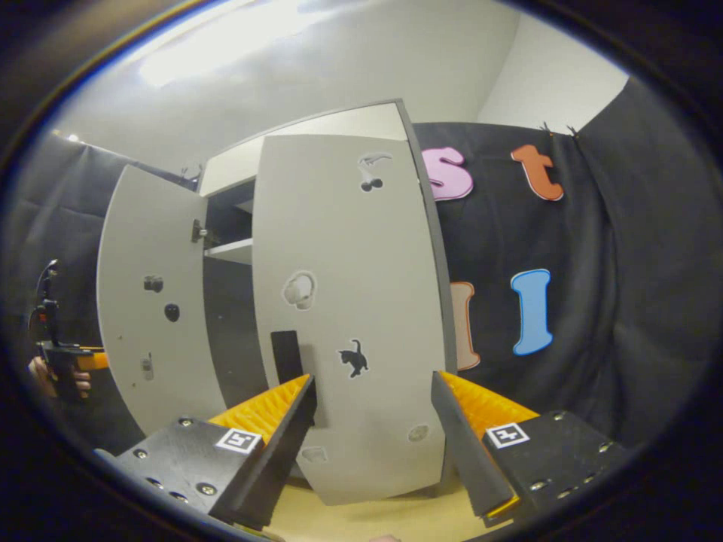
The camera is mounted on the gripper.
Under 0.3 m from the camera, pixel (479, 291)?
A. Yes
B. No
B
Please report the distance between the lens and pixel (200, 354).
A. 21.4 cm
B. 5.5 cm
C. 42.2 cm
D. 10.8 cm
C
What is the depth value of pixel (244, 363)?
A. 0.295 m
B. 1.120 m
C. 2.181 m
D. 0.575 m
D
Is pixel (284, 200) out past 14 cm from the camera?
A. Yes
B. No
A
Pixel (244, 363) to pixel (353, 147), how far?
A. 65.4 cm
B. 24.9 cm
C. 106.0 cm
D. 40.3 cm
A
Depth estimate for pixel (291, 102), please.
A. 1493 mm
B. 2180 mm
A
